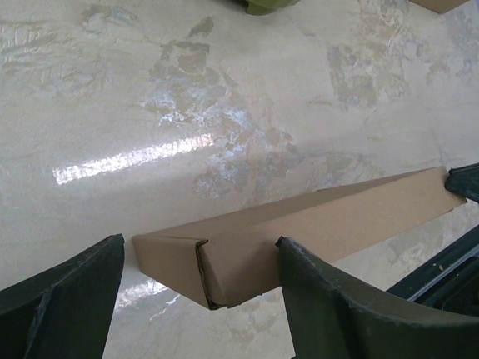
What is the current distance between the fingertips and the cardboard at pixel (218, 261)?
1.6 centimeters.
